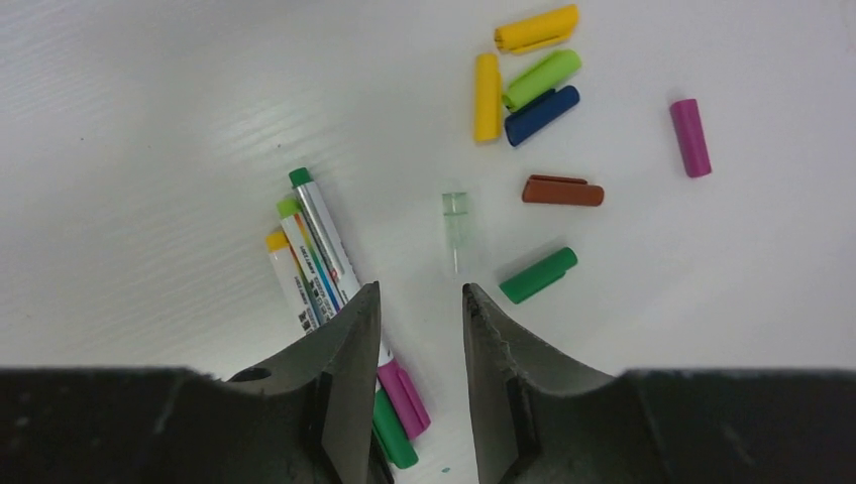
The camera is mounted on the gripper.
Along the tool axis, the freed green cap at pixel [545, 272] sits beyond the tool tip by 4.5 centimeters.
The TCP must translate sideways to align with the pen at pixel [394, 377], by 1.3 centimeters left.
With respect to the fingers, the freed green cap at pixel [545, 272] is located on the right.
